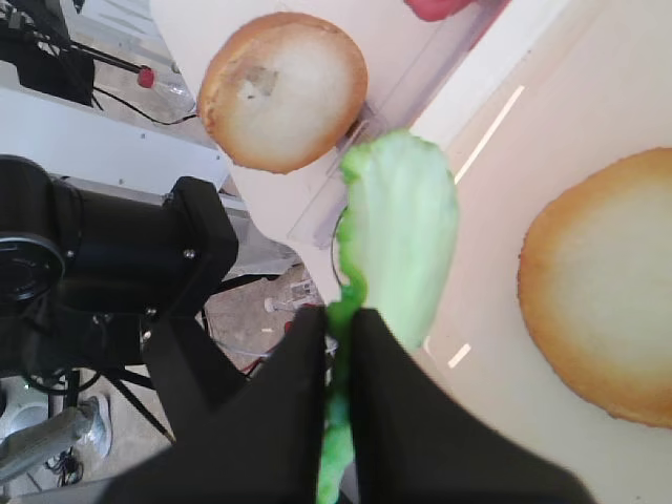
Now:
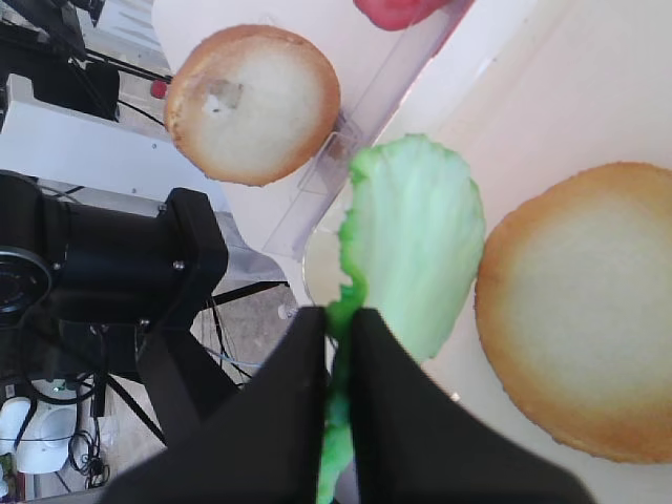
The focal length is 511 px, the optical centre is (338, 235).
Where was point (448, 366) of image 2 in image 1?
[484, 350]
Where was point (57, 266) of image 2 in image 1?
[70, 253]
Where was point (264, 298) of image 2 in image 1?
[245, 292]
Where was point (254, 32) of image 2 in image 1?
[291, 19]
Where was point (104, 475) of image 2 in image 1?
[78, 472]
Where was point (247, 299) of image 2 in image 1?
[228, 293]
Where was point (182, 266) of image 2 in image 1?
[192, 254]
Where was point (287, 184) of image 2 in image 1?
[305, 173]
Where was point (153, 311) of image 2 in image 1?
[161, 300]
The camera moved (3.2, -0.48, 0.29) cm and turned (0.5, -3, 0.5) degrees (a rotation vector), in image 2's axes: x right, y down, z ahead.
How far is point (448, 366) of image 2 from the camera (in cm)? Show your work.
In image 1: (484, 350)
Lens distortion: small
With the camera's turn undone = (484, 350) rotated by (-0.5, 3, -0.5) degrees = (515, 355)
Parallax in x = 515 - 448 = 67 px
Pixels from centre = 515 - 338 = 177 px
Depth = (focal length * move right - pixels from centre * move ahead) / parallax = (511 * 3.2 - 177 * 0.29) / 67 = (1635.2 - 51.33) / 67 = 1583.87 / 67 = 23.6 cm
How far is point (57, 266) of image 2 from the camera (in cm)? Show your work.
In image 1: (70, 253)
Lens distortion: small
With the camera's turn undone = (70, 253) rotated by (-0.5, 3, -0.5) degrees = (103, 259)
Parallax in x = 103 - 57 = 46 px
Pixels from centre = 103 - 338 = -235 px
Depth = (focal length * move right - pixels from centre * move ahead) / parallax = (511 * 3.2 - (-235) * 0.29) / 46 = (1635.2 - (-68.15)) / 46 = 1703.35 / 46 = 37.0 cm
